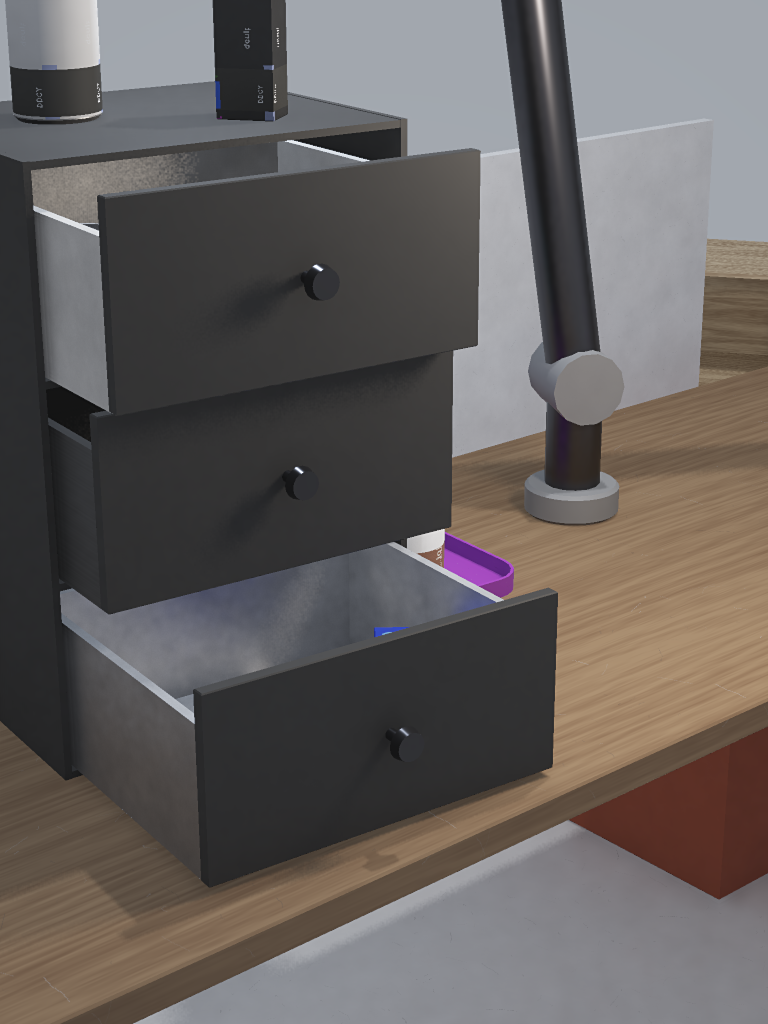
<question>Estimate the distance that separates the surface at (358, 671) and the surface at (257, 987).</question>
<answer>1.4 meters</answer>
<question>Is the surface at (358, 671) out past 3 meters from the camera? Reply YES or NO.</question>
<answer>NO</answer>
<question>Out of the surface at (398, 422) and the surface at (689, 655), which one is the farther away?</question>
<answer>the surface at (689, 655)</answer>
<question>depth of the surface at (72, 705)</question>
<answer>1.6 meters</answer>
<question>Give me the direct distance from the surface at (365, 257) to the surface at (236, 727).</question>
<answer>0.4 meters</answer>
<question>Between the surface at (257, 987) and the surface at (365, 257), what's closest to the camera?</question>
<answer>the surface at (365, 257)</answer>
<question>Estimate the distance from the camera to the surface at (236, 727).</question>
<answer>1.4 meters</answer>
